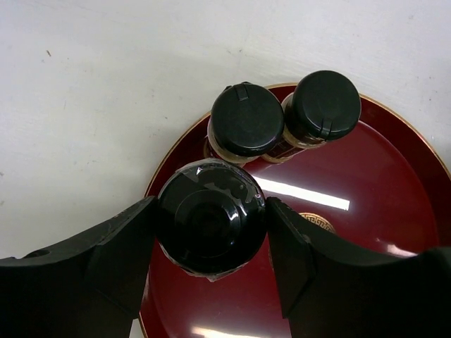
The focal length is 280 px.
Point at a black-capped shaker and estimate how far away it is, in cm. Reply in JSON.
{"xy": [211, 222], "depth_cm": 12.5}
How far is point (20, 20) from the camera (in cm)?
24.5
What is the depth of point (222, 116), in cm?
14.8
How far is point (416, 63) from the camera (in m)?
0.291
